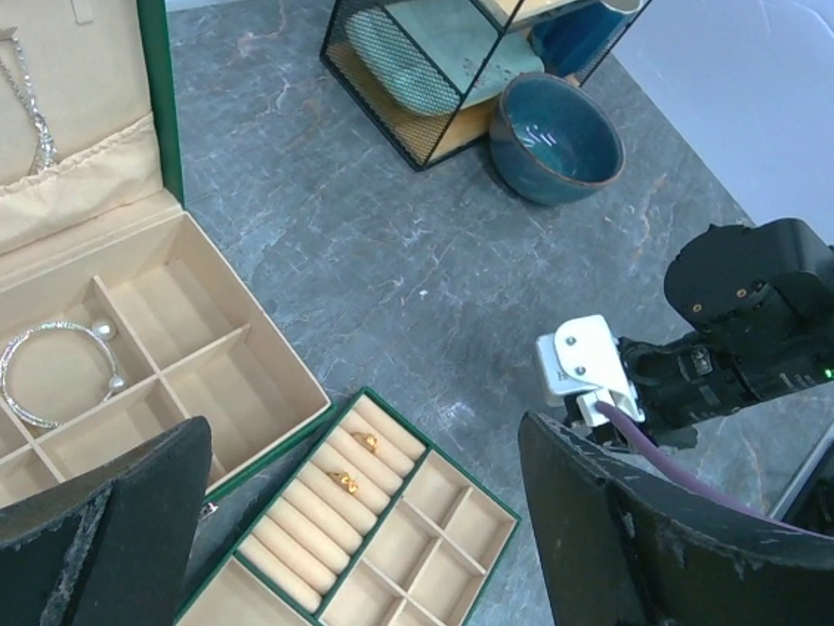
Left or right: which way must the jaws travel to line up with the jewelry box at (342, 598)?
Left

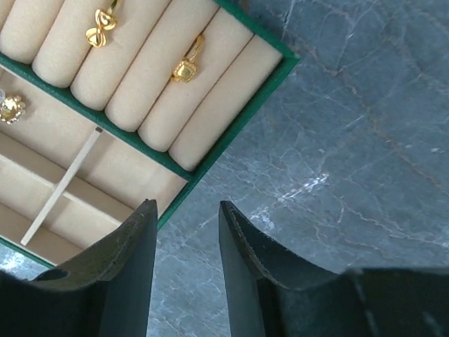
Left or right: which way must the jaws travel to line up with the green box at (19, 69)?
Left

